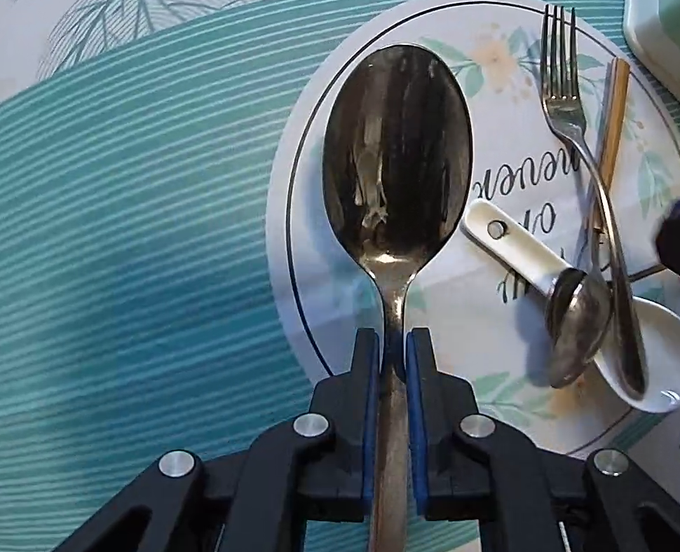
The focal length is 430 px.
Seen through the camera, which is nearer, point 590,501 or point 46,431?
point 590,501

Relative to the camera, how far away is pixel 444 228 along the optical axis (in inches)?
4.77

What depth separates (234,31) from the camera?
0.402 feet

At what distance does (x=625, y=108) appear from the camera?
0.455ft

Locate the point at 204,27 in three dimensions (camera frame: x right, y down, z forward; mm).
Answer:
(-47, -81, 121)

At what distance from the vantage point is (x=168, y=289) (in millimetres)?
124

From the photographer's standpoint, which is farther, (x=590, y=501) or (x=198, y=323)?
(x=198, y=323)

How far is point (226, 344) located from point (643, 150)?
0.570ft

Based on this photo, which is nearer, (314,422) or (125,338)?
(314,422)

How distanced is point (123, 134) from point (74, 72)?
0.112ft

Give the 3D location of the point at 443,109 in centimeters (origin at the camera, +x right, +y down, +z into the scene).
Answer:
(2.9, -4.7, 11.4)

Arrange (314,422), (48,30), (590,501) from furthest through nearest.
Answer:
(48,30) > (314,422) > (590,501)

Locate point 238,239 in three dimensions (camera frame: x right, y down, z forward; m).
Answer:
(-0.030, -0.010, 0.126)

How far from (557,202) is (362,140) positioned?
0.073 metres

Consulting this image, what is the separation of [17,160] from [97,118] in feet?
0.118

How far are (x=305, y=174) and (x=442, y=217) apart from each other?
4.3 cm

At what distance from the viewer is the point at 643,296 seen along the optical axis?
142mm

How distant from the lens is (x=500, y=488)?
6.4 cm

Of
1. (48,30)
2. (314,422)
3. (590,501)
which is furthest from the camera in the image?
(48,30)

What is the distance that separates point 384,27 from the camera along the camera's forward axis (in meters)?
0.127

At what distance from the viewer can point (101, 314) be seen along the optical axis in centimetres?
12.2

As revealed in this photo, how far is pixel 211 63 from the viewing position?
0.401ft

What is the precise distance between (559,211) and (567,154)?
0.073 feet
